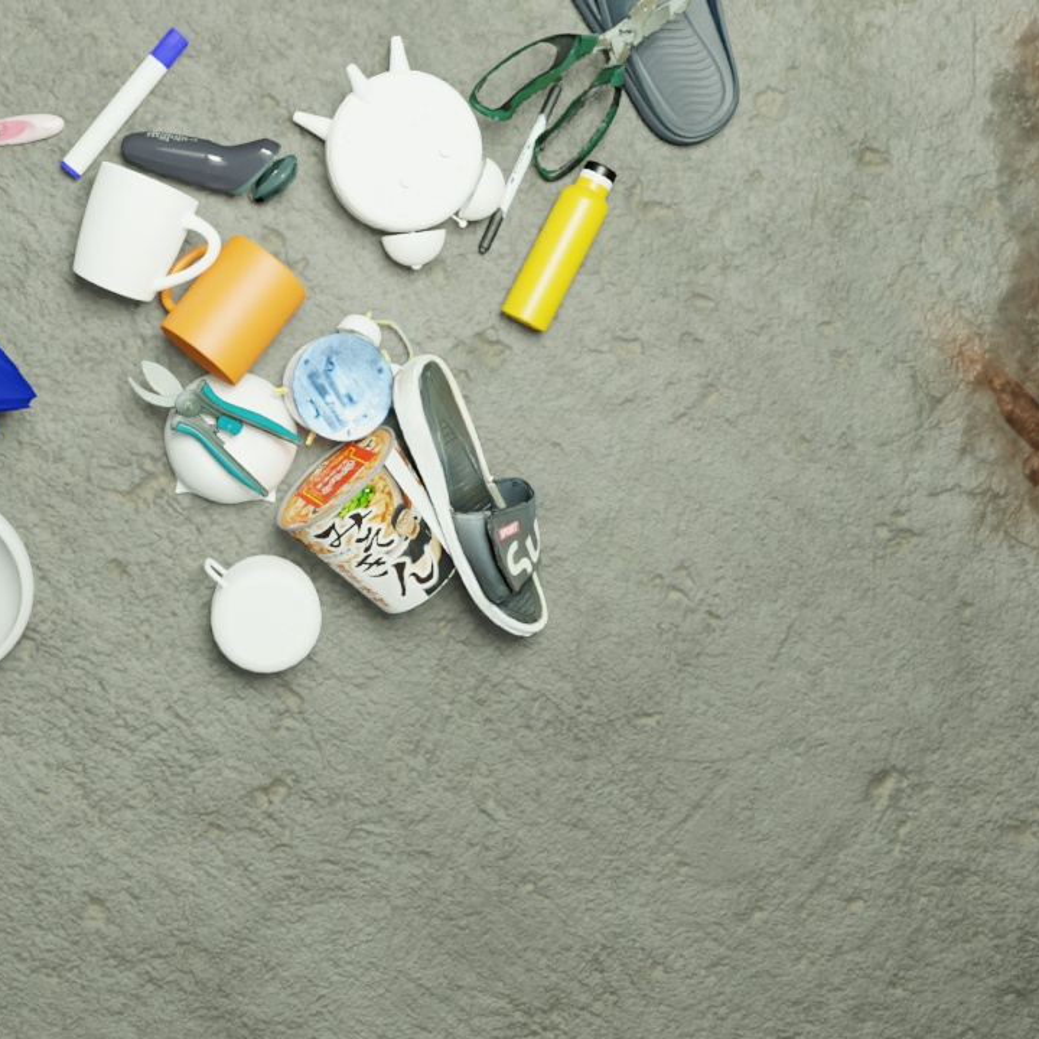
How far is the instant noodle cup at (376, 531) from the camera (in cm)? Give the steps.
Edge pixels: (323, 457), (408, 610)
Actual size across the view ~ 14.9 cm
Apparent size = sqrt((408 - 323)**2 + (610 - 457)**2) = 175 px
Focal length ~ 1320 px
Distance from the camera = focal length * actual size / apparent size = 1320 * 14.9 / 175 = 112.4 cm
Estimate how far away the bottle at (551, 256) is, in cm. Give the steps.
Edge pixels: (604, 165), (521, 324)
Actual size across the view ~ 15.2 cm
Apparent size = sqrt((604 - 521)**2 + (324 - 165)**2) = 179 px
Distance from the camera = focal length * actual size / apparent size = 1320 * 15.2 / 179 = 112.1 cm
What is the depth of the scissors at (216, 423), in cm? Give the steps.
Edge pixels: (142, 361), (273, 501)
Actual size across the view ~ 15.6 cm
Apparent size = sqrt((273 - 142)**2 + (501 - 361)**2) = 192 px
Distance from the camera = focal length * actual size / apparent size = 1320 * 15.6 / 192 = 107.2 cm
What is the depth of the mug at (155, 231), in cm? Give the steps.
Edge pixels: (86, 203), (218, 256)
Actual size across the view ~ 11.4 cm
Apparent size = sqrt((218 - 86)**2 + (256 - 203)**2) = 142 px
Distance from the camera = focal length * actual size / apparent size = 1320 * 11.4 / 142 = 106.0 cm
